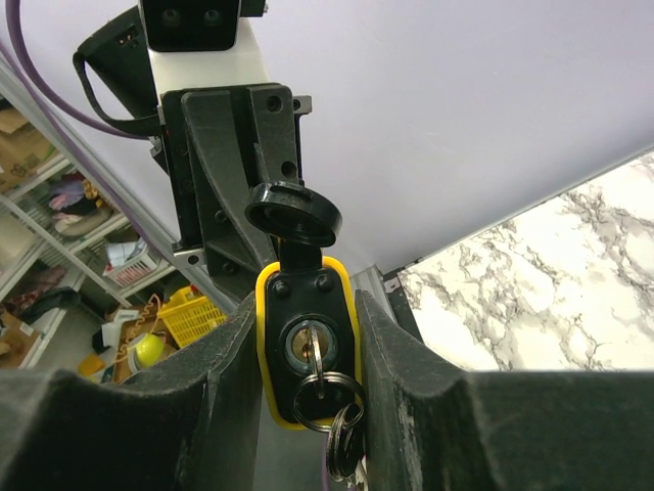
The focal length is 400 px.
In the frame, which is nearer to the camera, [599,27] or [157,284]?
[599,27]

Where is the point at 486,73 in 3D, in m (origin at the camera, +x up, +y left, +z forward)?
(0.283, -0.255, 0.645)

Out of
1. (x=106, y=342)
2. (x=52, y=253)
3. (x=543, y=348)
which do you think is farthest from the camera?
(x=52, y=253)

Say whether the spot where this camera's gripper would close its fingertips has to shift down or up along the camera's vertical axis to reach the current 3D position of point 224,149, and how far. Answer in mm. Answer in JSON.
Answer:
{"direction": "up", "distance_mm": 64}

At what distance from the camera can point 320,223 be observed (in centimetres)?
12.3

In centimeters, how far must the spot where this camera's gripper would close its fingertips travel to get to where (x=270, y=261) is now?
3.4

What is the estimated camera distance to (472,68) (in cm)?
63.8

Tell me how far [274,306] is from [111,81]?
19.6cm

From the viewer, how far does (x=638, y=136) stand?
2.436ft

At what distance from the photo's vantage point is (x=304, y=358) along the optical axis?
0.119 m

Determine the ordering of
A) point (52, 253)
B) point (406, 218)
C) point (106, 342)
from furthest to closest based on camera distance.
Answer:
point (52, 253) → point (106, 342) → point (406, 218)

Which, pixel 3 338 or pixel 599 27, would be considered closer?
pixel 599 27

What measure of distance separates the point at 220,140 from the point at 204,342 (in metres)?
0.112

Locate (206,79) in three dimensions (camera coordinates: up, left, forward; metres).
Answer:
(0.082, 0.060, 0.194)

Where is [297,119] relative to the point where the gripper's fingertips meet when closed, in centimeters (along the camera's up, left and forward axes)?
(8.9, 1.1, 6.9)

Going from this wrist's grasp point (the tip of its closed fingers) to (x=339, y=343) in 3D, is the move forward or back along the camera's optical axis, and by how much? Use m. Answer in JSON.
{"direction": "back", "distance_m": 0.028}

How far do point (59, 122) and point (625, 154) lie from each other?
98.0 centimetres

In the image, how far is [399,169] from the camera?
2.375 feet

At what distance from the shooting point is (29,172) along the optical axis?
5.911 feet

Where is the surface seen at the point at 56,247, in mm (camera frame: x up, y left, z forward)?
(4, 1420, 2065)

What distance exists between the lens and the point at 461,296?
68.0 cm

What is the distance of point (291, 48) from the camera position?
0.589 metres

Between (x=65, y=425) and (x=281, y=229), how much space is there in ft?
0.306

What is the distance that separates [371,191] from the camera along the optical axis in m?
0.743

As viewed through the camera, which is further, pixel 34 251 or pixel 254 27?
pixel 34 251

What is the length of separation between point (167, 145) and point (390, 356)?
0.157 meters

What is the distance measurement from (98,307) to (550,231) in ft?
8.336
